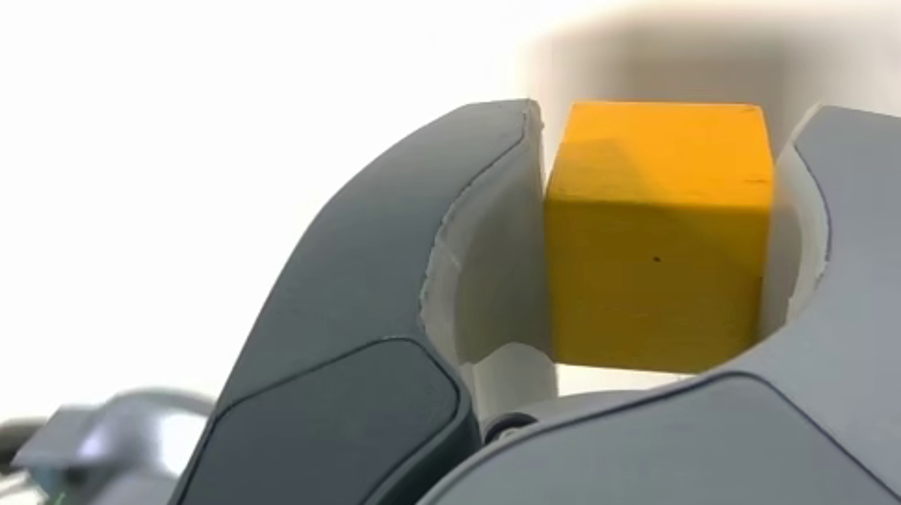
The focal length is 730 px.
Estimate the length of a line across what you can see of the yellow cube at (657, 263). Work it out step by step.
Actual size ≈ 5.1 cm
Edge pixels: (654, 369), (662, 102)
Size in the image = √((662 - 654)² + (369 - 102)²) = 267 px
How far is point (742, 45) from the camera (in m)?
0.198
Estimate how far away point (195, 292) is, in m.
0.281
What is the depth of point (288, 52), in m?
0.220
